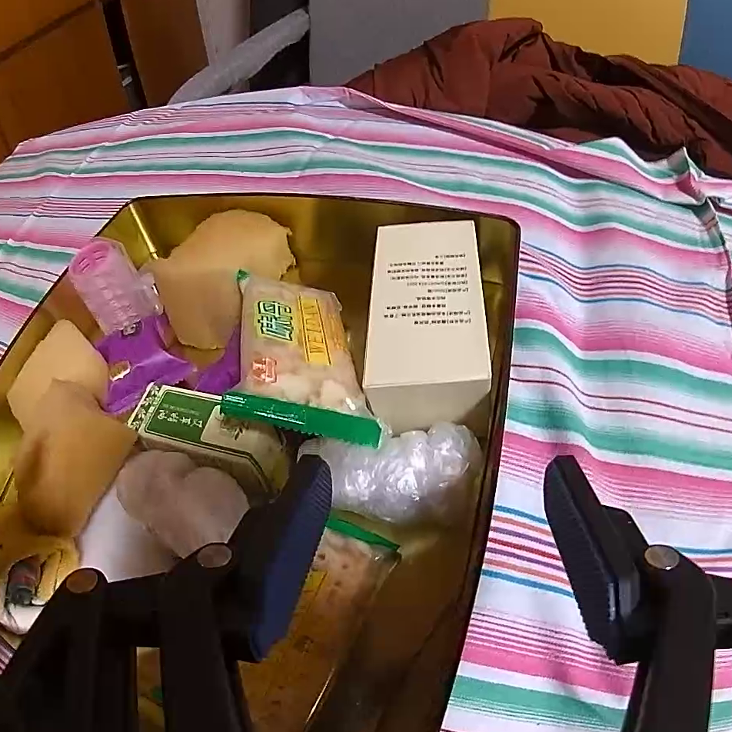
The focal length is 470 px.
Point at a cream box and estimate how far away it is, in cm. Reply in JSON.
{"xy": [427, 315], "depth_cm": 19.7}
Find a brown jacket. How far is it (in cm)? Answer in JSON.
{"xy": [600, 92], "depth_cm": 45.2}
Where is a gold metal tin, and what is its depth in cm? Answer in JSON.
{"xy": [154, 219], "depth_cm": 28.6}
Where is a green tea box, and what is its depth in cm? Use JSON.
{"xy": [201, 423], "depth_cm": 18.9}
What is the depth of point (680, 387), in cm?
23.8
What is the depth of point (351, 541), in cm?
17.2
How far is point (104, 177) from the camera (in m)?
0.40
